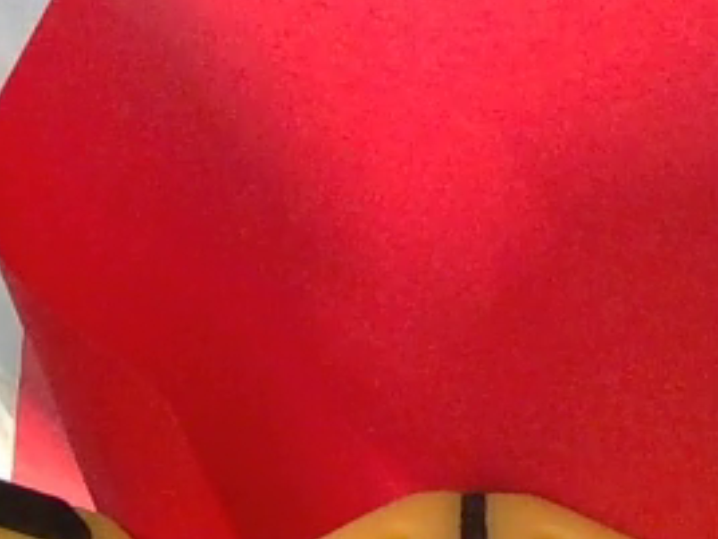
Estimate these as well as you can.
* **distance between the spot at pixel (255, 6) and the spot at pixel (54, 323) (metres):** 0.06
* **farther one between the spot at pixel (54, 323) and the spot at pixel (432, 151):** spot at pixel (54, 323)
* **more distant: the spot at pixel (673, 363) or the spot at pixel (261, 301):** spot at pixel (261, 301)
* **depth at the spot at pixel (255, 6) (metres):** 0.09
